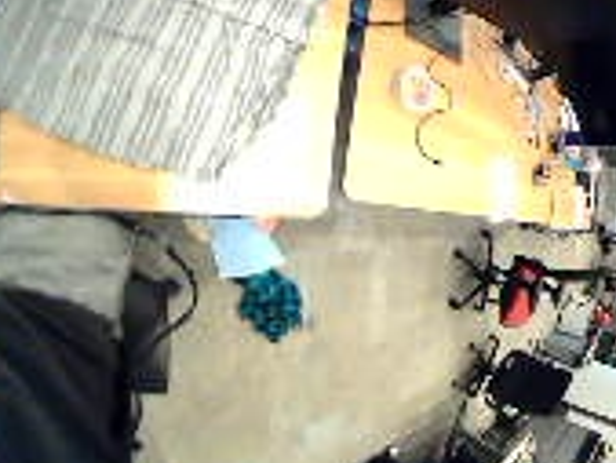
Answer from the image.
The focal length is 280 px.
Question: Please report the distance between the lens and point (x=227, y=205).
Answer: 43.8 cm

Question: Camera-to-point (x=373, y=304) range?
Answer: 165.4 cm

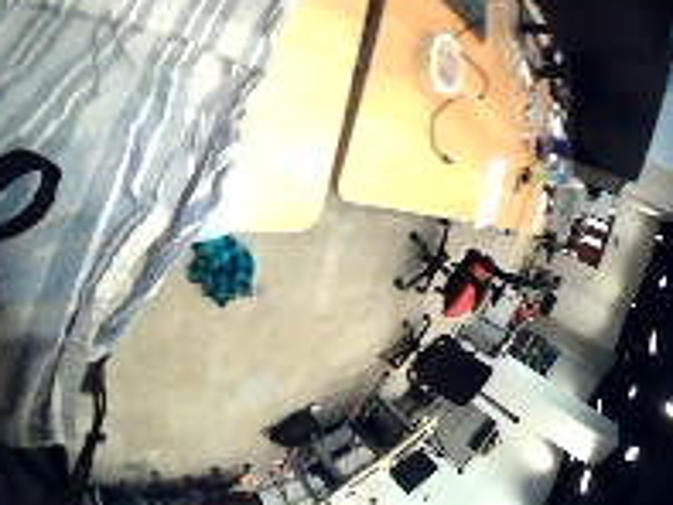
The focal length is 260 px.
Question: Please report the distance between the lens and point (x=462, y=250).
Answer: 266.5 cm

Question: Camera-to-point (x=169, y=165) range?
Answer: 19.5 cm

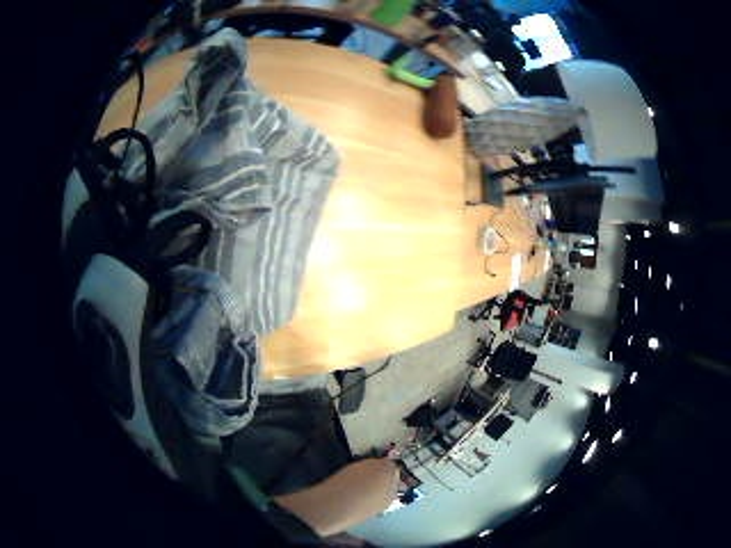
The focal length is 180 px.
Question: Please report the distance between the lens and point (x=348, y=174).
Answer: 32.3 cm

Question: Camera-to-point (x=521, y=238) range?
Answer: 82.5 cm

